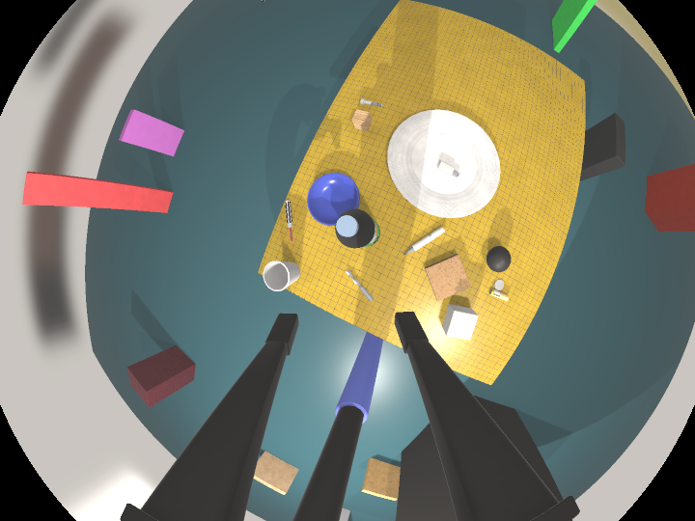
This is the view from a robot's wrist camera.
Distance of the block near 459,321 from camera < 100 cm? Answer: yes
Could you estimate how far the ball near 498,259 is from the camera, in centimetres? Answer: approx. 40.2 cm
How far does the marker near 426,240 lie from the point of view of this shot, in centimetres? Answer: approx. 47.0 cm
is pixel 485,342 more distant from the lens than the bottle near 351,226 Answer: yes
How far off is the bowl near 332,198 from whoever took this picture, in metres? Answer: approx. 0.516 m
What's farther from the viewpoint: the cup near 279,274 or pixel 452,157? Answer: the cup near 279,274
